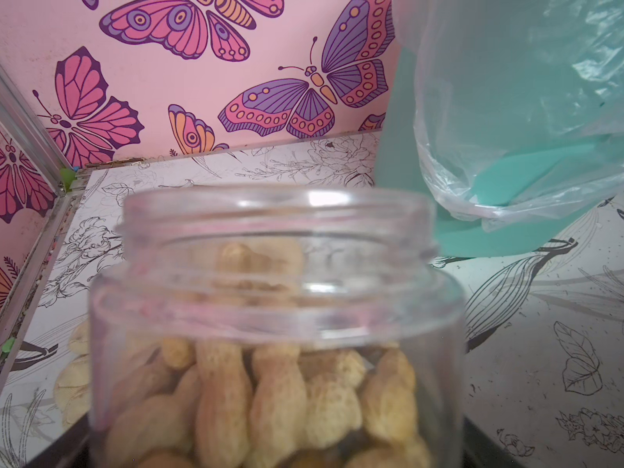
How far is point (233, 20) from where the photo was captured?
0.356 m

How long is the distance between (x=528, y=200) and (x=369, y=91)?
0.343 metres

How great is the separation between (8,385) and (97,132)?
356 mm

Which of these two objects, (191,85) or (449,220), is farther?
(191,85)

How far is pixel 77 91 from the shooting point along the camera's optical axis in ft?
1.137

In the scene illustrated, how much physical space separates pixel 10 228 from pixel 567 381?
2.176ft

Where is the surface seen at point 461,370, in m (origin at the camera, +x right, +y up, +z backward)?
(0.136, -0.119, -0.269)

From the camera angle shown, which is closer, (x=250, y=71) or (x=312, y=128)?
(x=250, y=71)

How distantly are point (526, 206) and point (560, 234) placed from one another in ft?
0.659

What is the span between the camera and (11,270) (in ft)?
1.014

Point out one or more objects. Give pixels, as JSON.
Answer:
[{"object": "clear jar", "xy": [279, 324]}]

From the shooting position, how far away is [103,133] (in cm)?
39.7

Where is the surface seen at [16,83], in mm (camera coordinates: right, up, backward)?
(-421, 202, -315)

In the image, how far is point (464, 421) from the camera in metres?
0.078

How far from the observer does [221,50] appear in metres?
0.376

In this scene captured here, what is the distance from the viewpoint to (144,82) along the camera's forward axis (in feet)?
1.207

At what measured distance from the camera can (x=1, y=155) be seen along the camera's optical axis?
1.019 ft

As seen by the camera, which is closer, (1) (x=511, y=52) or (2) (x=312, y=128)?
(1) (x=511, y=52)
